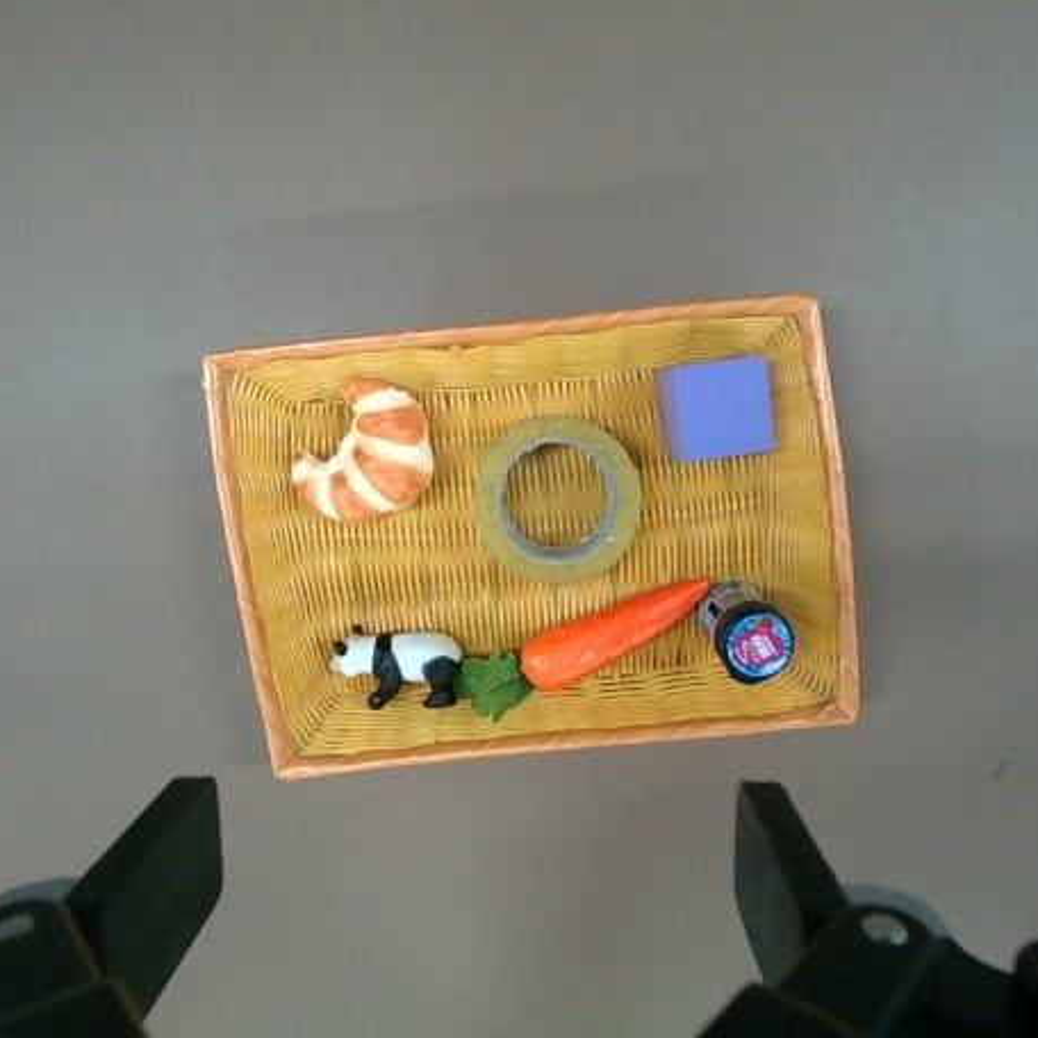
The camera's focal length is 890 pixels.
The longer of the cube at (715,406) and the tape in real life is the tape.
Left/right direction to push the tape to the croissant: left.
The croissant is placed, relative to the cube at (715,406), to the left in this shot.
